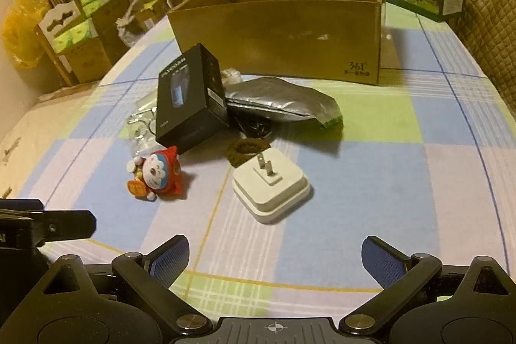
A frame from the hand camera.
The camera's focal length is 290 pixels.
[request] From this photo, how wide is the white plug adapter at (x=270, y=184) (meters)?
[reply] 0.062
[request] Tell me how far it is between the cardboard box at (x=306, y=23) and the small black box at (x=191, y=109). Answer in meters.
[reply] 0.193
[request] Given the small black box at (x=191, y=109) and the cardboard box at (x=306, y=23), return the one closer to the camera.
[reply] small black box
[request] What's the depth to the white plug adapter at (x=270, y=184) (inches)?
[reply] 10.4
